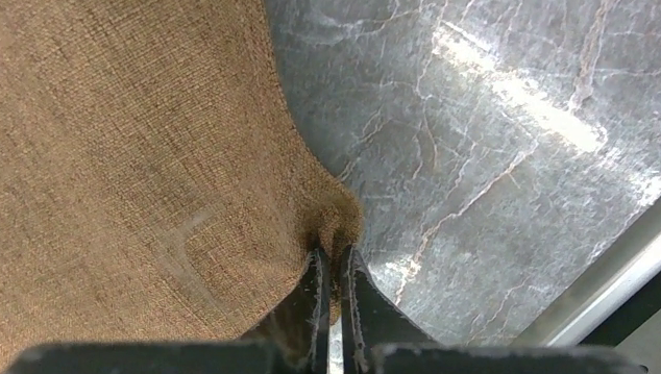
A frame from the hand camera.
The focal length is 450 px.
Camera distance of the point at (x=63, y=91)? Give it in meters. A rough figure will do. Estimated at 0.14m.
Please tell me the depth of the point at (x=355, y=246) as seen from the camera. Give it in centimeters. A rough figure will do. It's about 15cm away.
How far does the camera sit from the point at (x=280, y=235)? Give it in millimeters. The camera is 152mm from the point at (x=280, y=235).
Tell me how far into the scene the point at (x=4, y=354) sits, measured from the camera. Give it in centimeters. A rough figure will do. It's 18cm away.
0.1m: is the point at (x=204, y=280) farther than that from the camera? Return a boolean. true
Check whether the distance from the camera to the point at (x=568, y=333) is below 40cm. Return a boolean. true
